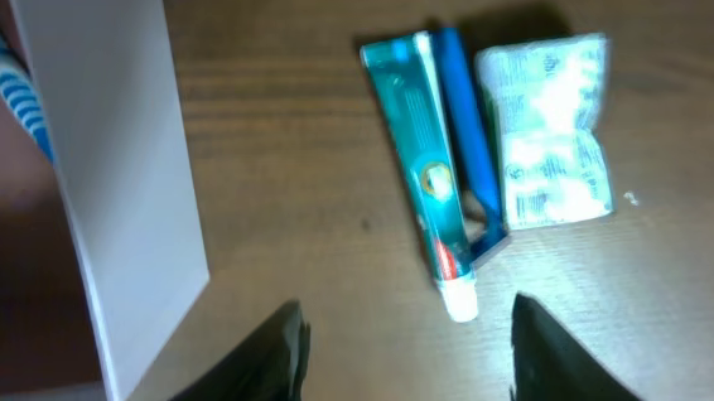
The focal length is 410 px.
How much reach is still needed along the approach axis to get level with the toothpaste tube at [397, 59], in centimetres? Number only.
12.9
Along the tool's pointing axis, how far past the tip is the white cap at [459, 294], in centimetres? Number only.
9.6
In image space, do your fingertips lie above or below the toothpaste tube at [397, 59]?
below
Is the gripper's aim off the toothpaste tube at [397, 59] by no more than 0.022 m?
no
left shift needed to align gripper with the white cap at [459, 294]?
no
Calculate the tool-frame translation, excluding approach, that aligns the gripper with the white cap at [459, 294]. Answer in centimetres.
right 3.4, down 7.5
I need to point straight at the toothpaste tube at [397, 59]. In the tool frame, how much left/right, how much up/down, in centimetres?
right 0.2, up 3.9
